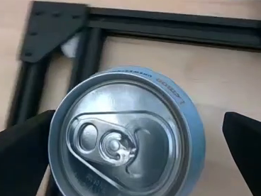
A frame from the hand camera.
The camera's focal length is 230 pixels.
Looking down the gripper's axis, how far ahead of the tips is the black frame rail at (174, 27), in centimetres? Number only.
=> 10.4
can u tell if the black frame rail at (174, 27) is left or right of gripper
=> right
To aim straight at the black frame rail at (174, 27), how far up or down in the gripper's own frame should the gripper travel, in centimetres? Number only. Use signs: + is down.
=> -3.3
